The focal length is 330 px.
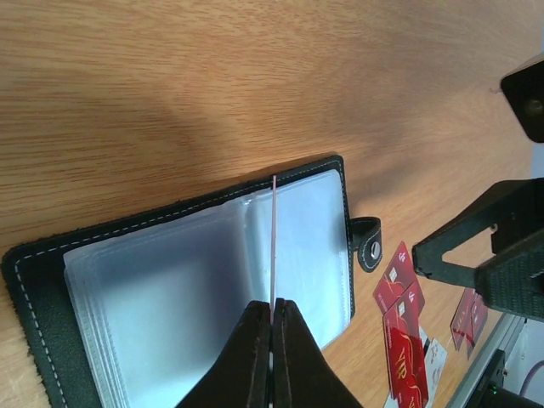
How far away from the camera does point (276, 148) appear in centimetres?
15.8

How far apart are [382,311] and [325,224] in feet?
0.379

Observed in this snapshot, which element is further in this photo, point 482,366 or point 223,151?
point 482,366

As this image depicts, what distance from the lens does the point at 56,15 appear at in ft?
0.309

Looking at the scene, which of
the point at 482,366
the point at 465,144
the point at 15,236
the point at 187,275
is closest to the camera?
the point at 15,236

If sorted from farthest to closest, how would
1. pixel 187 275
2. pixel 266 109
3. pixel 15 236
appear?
pixel 266 109, pixel 187 275, pixel 15 236

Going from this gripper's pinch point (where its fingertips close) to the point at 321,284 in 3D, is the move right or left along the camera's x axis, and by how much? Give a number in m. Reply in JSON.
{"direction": "right", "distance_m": 0.027}

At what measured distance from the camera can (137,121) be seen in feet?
0.368

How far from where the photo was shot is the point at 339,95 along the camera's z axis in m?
0.187

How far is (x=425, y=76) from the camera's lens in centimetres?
25.9

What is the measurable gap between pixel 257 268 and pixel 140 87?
83 mm

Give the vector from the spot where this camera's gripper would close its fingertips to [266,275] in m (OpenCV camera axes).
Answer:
(-0.002, -0.001, 0.051)

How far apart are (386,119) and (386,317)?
146 millimetres

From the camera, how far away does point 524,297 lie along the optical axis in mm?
119

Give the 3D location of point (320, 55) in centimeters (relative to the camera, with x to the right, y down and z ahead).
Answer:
(2.6, -7.6, 17.2)

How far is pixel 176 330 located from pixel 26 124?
80 mm

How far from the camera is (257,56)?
14.4 centimetres

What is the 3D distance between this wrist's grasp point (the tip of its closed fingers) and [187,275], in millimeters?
39

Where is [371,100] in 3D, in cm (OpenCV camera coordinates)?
(6.4, -6.4, 20.9)

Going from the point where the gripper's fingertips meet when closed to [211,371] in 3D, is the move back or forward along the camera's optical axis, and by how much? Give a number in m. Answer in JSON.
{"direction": "back", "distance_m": 0.037}

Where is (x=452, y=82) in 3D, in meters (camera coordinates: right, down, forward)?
(0.165, -0.107, 0.296)

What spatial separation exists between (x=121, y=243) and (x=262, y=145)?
75mm

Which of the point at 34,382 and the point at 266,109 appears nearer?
the point at 34,382

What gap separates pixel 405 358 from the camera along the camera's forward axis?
281mm

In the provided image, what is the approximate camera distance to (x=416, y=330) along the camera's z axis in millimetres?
293

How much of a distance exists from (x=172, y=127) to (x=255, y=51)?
5.3 centimetres

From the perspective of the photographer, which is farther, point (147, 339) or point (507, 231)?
point (507, 231)
